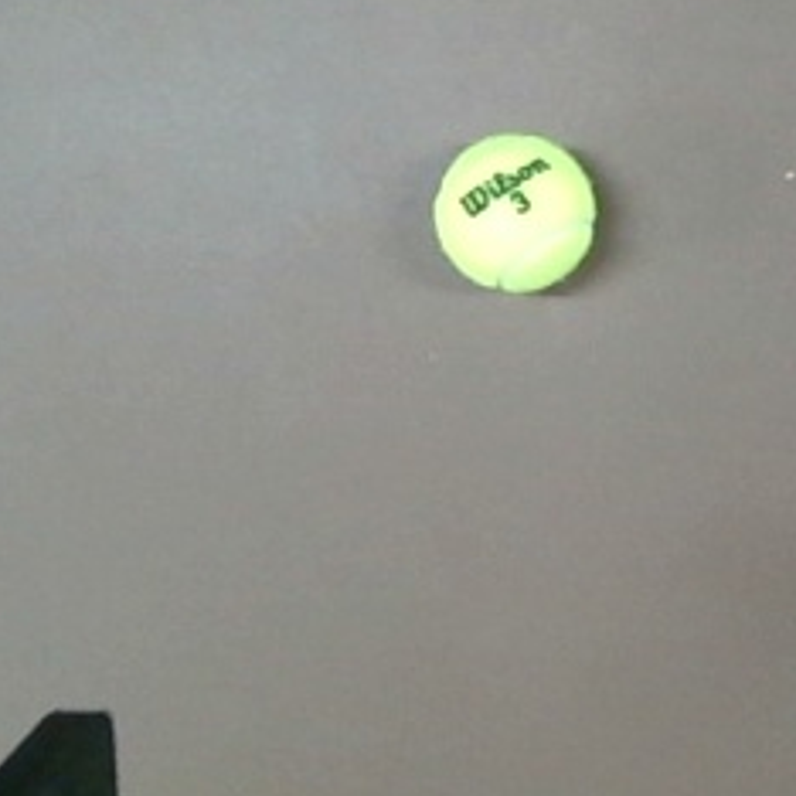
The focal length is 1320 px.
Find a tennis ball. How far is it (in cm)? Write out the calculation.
Position in the image: (515, 202)
Edges: (437, 212), (593, 212)
Apparent size = 593 − 437 = 156 px
True size ≈ 6.6 cm
Depth = focal length × true size ÷ apparent size = 1320 × 6.6 ÷ 156 = 55.8 cm
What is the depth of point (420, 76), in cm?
61.1
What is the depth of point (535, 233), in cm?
55.2
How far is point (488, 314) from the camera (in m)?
0.613
